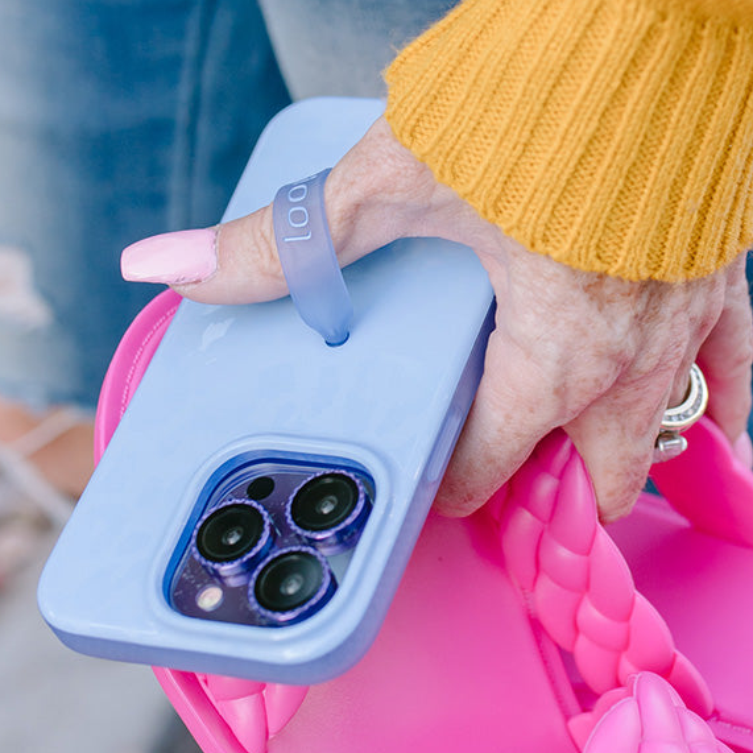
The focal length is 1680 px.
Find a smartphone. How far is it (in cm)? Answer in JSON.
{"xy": [276, 455], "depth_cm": 40.5}
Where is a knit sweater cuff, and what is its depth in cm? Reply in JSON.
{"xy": [598, 114], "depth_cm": 38.2}
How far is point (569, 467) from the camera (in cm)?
42.4
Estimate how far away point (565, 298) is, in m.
0.40
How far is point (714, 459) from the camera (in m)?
0.46
